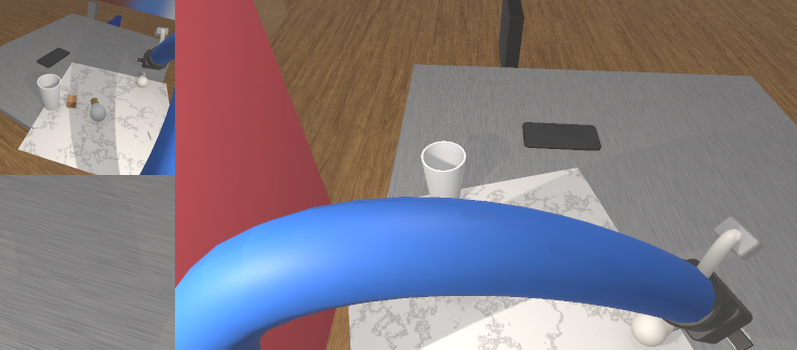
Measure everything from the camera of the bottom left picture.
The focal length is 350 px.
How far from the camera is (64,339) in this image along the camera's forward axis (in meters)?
0.253

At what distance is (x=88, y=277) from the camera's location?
29.6cm

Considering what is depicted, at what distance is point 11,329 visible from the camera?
0.256 meters

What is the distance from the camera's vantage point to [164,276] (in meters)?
0.304

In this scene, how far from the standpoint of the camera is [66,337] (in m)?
0.254

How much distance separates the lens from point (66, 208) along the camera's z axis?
36.3 centimetres

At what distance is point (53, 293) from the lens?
0.282 meters

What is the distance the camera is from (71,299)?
279mm
